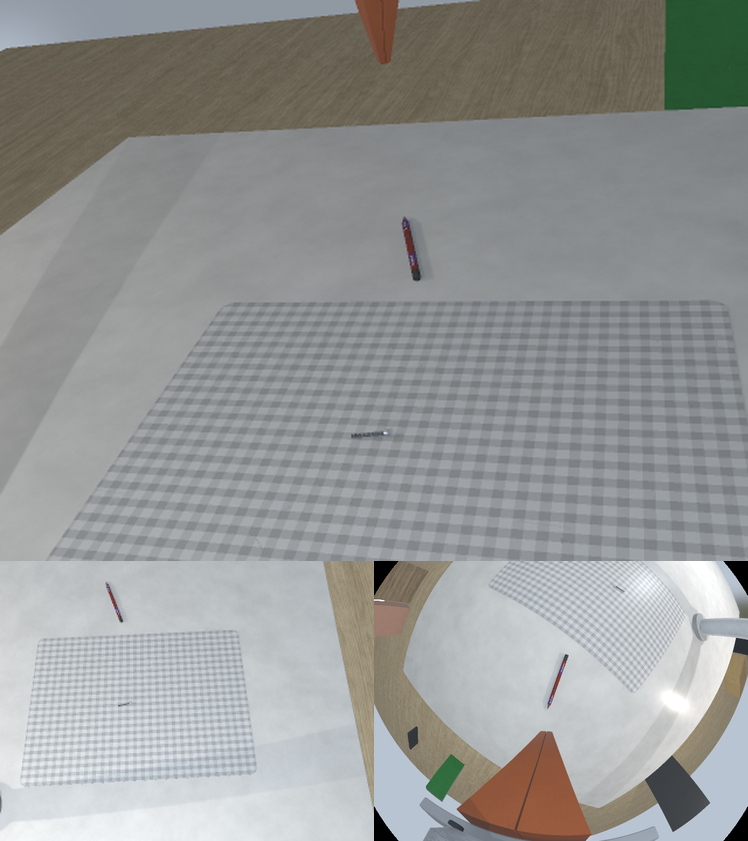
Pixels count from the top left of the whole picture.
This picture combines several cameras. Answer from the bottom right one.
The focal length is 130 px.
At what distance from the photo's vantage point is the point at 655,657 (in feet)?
0.815

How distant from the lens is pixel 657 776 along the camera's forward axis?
1406 mm

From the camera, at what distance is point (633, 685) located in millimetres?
270

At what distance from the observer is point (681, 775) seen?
3.531ft

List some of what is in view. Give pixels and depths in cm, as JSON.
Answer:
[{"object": "pencil", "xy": [557, 680], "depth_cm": 25.7}]

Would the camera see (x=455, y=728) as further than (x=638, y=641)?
Yes

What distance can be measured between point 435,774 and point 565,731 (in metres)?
1.992

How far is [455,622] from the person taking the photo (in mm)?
206

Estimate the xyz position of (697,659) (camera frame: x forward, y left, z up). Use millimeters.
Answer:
(244, -429, 131)

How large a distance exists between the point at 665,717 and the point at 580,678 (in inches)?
11.22

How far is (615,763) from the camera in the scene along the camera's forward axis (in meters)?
0.351

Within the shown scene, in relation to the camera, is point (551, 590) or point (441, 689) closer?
point (551, 590)

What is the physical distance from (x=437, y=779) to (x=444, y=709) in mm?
1738

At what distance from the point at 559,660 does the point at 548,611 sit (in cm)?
10.1

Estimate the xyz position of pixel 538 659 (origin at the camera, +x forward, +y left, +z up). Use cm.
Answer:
(24.9, 4.3, 8.1)

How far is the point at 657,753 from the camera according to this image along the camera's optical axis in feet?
1.160

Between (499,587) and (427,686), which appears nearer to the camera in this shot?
(499,587)

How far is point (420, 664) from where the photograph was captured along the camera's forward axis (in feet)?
0.750
